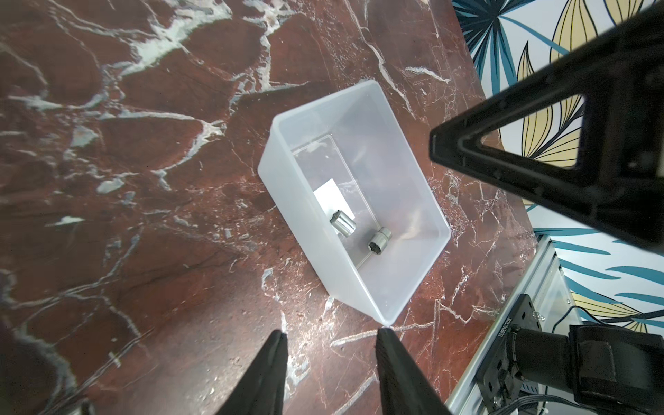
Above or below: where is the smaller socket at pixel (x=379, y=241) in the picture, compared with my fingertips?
In the picture, the smaller socket at pixel (x=379, y=241) is above the fingertips.
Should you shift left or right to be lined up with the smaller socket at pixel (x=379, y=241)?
Right, as far as I can tell.
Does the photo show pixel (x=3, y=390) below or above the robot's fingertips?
Pixel (x=3, y=390) appears below the robot's fingertips in the photo.
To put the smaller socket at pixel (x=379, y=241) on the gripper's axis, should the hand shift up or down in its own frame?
It's down in the gripper's frame.
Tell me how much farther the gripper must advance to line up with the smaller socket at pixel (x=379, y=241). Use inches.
Looks like 5.2 in.
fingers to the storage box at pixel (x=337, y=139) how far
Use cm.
About 19.1 cm straight-line.
